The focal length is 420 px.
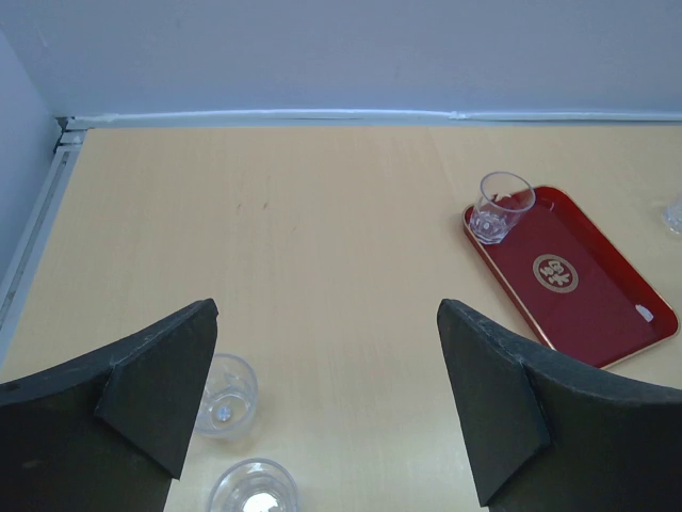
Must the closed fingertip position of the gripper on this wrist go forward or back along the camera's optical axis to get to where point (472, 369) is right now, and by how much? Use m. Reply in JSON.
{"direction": "back", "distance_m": 0.034}

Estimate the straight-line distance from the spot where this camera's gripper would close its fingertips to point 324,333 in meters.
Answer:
0.294

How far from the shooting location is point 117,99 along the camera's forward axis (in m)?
0.602

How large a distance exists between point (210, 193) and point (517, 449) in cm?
51.3

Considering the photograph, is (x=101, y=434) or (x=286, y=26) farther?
(x=286, y=26)

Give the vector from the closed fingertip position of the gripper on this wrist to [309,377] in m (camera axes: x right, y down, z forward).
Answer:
(-0.028, 0.097, 0.260)

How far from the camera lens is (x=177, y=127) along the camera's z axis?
612 mm

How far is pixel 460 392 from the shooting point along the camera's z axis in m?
0.127

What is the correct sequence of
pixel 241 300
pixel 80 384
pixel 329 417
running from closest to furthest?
pixel 80 384, pixel 329 417, pixel 241 300

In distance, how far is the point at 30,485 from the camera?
0.064 m

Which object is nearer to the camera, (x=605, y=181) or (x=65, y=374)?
(x=65, y=374)

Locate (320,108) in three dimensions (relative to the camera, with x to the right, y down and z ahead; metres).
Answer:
(-0.037, -0.240, 0.649)

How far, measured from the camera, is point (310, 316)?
1.470ft

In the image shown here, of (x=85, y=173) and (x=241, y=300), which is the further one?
(x=85, y=173)

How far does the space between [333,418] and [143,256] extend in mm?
281

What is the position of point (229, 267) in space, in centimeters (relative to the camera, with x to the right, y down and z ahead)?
(-13.0, 0.6, 47.5)

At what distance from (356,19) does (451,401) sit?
486 millimetres

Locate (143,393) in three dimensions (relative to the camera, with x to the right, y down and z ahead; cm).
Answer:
(-4.6, 3.0, 9.6)

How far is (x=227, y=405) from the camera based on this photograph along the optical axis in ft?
1.273

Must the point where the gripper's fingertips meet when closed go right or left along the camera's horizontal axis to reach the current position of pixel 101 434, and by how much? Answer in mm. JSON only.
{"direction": "left", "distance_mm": 41}

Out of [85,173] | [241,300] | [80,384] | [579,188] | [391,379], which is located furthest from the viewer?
[579,188]

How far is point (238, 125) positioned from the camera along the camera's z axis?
2.044 ft

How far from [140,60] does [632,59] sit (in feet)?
2.393

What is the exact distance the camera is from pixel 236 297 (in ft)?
1.488

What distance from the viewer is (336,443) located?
1.236 ft

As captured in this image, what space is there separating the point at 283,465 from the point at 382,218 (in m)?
0.308

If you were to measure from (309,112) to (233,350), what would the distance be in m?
0.397
